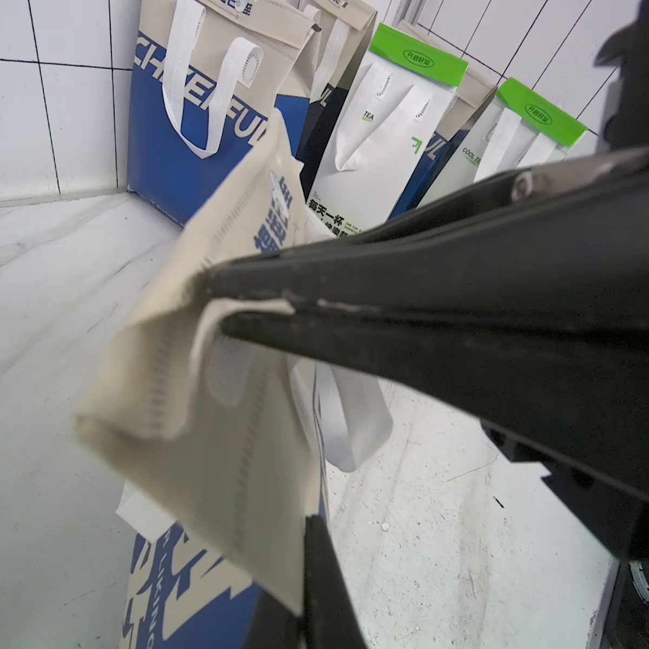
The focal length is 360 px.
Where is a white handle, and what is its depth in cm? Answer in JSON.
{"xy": [242, 59], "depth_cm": 36.4}
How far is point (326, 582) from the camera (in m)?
0.072
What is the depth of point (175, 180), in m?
0.454
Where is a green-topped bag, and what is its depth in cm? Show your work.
Location: (408, 77)
Edge pixels: (338, 119), (420, 157)
Size in pixels = sqrt((420 - 338)^2 + (157 - 119)^2) = 90 px
True size ≈ 11.6 cm
Distance = focal length * true size / size in pixels = 360 * 11.6 / 90 = 46.4 cm
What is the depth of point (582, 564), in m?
0.383
